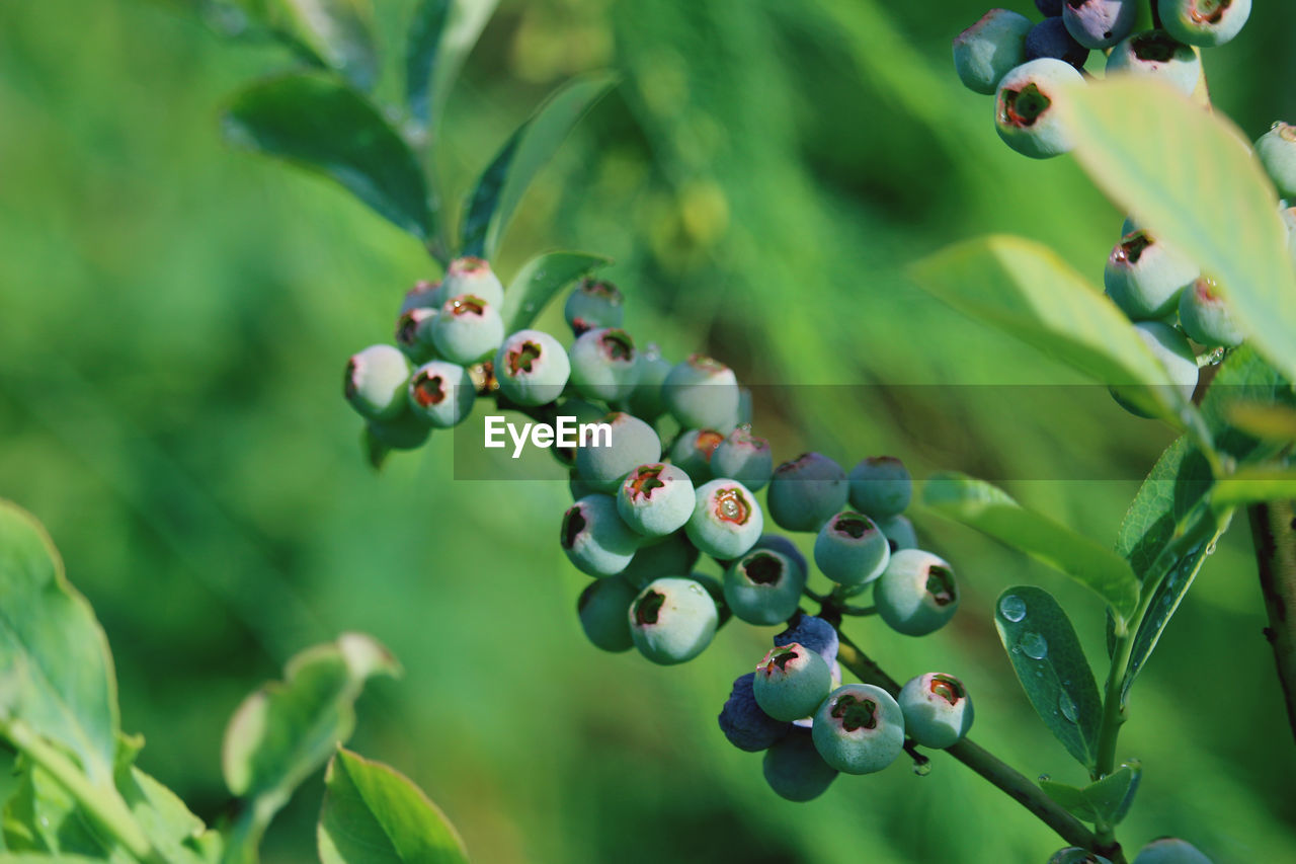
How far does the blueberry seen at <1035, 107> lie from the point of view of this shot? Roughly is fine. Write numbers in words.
nineteen centimetres

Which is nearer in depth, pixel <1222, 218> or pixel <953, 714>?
pixel <1222, 218>

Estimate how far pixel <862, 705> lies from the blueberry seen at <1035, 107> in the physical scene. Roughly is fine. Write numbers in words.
eight centimetres

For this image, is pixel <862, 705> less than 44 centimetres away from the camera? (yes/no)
yes

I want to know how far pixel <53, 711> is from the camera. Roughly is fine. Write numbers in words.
eighteen centimetres

